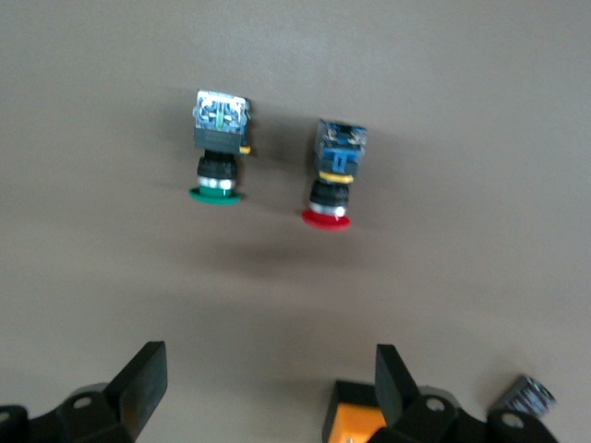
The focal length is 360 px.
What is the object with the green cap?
It is a push button switch with a translucent blue contact block.
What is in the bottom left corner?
It is a black gripper finger.
What distance separates the red button at (331, 176) from the camera? Round it. Spell it out.
twenty-five centimetres
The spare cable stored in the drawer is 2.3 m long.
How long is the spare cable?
The spare cable is 2.3 m long.
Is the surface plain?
Yes, the surface is plain.
